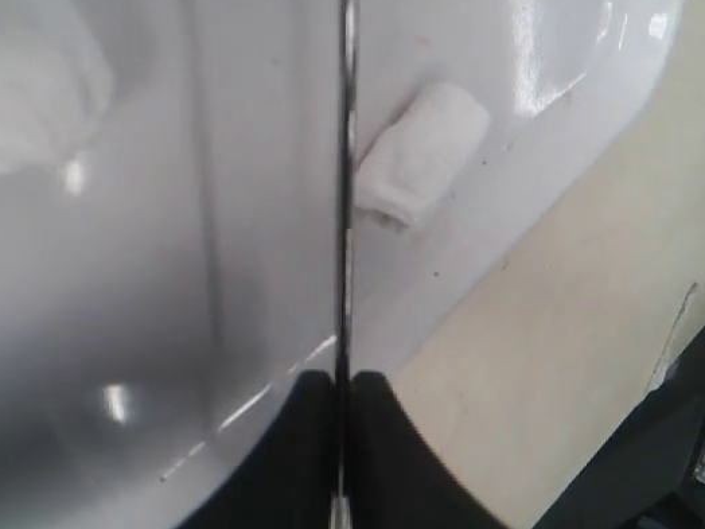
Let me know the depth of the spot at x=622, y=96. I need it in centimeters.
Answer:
19.7 centimeters
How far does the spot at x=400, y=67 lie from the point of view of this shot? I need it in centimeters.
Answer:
13.1 centimeters
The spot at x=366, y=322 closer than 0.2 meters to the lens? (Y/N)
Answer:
Y
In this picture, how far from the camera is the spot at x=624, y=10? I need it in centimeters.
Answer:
18.6 centimeters
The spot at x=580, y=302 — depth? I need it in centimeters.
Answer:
25.6 centimeters
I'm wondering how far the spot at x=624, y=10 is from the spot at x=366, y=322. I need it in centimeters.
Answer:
11.7 centimeters
